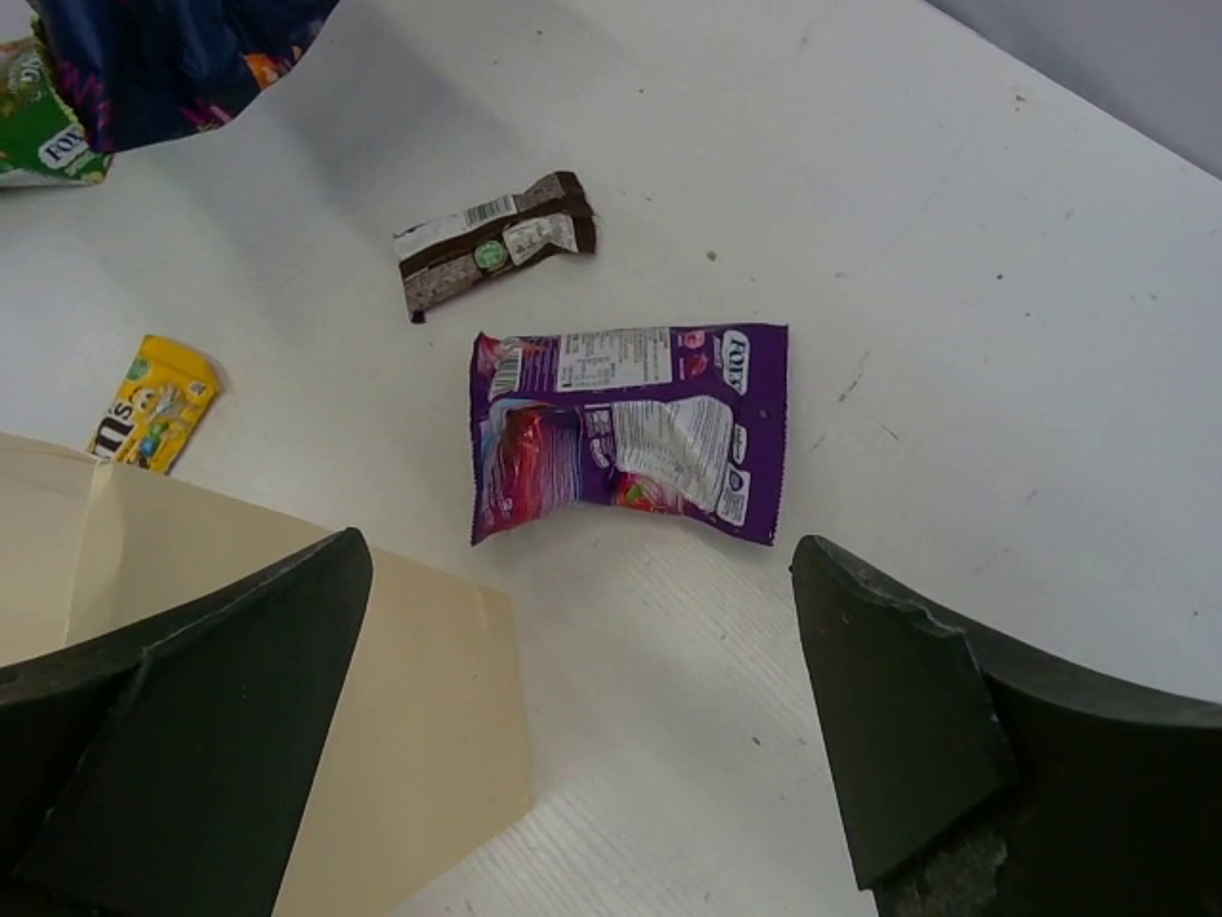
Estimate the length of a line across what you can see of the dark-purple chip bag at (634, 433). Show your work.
Physical span: about 16.1 cm
Opposite edges: (472, 433), (785, 433)
Span in the image = 785 - 472 = 313 px
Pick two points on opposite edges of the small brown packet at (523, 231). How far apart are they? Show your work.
Physical span: about 11.9 cm
Opposite edges: (402, 280), (589, 205)
Span in the image = sqrt((589 - 402)^2 + (280 - 205)^2) = 201 px
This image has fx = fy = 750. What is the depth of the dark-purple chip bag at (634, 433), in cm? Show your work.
Distance from the camera = focal length * physical span / span in the image = 750 * 16.1 / 313 = 38.6 cm
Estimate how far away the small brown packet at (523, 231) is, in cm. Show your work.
Distance from the camera = focal length * physical span / span in the image = 750 * 11.9 / 201 = 44.4 cm
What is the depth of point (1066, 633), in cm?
36.0
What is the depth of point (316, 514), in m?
0.427
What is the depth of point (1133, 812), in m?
0.056
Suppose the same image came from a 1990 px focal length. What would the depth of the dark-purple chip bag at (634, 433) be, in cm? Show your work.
Distance from the camera = focal length * physical span / span in the image = 1990 * 16.1 / 313 = 102.4 cm
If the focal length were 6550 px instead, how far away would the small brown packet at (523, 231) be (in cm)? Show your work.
Distance from the camera = focal length * physical span / span in the image = 6550 * 11.9 / 201 = 387.8 cm
